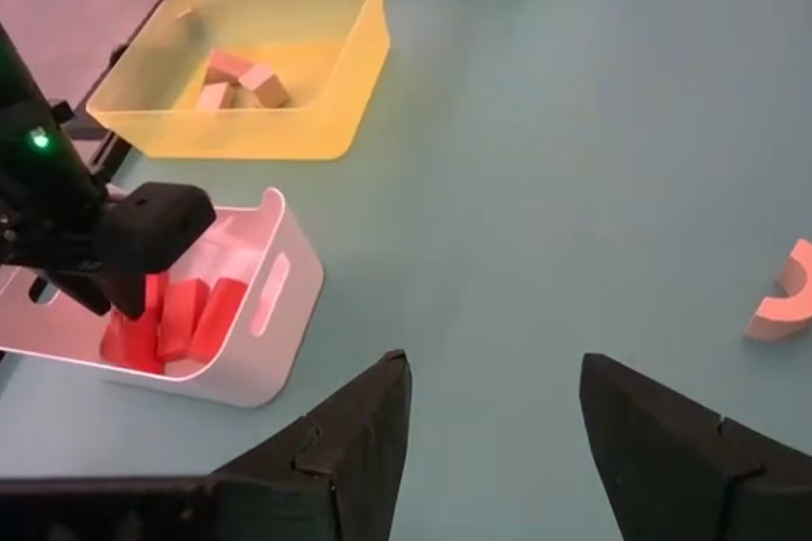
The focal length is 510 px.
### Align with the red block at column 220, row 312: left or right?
left

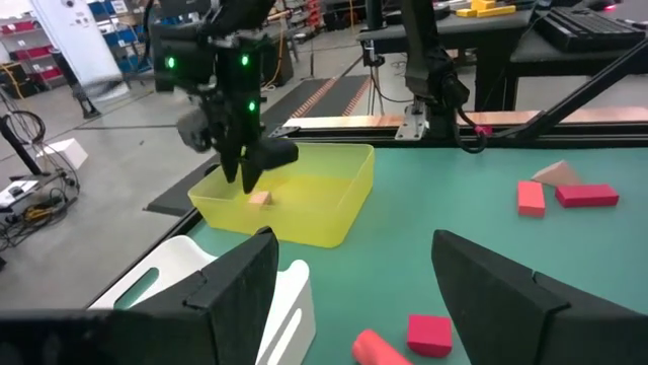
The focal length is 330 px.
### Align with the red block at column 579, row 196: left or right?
right

